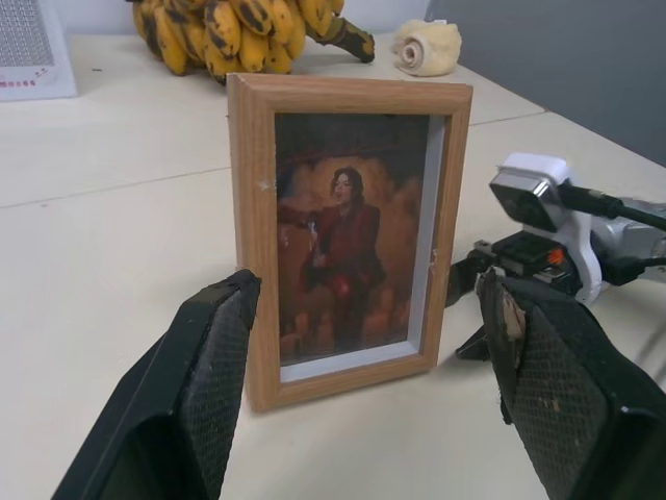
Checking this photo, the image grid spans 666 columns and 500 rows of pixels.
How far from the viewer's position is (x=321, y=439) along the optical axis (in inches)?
8.17

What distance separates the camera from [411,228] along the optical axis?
0.212 meters

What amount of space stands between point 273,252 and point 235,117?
0.058 m

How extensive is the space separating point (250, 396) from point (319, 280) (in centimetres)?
7.0

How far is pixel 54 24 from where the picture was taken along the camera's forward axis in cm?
42.6

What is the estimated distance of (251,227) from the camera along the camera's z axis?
0.174 m

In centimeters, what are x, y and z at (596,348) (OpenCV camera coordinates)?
(4.3, 1.6, 6.6)

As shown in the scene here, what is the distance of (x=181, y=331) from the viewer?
7.0 centimetres

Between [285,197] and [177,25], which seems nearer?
[285,197]

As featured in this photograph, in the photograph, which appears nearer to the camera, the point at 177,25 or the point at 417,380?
the point at 417,380

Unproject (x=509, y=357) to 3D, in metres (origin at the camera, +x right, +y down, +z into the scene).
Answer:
(0.037, 0.022, 0.085)

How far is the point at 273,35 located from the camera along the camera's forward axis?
0.443 meters

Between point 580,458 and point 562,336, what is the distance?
1.9 cm

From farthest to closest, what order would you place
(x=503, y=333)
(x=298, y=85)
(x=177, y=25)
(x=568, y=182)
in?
(x=177, y=25) → (x=568, y=182) → (x=298, y=85) → (x=503, y=333)

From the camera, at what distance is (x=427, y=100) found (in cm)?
18.3

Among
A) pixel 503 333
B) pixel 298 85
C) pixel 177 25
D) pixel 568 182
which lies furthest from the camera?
pixel 177 25

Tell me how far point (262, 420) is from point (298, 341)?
4.5cm

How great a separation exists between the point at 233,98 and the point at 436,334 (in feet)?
0.538

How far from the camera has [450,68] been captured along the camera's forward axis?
660 millimetres

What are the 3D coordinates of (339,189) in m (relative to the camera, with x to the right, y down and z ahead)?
(0.003, -0.028, 0.189)

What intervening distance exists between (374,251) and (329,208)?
0.035 metres

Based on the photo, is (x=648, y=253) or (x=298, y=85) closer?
(x=298, y=85)

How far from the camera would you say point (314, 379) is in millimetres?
214
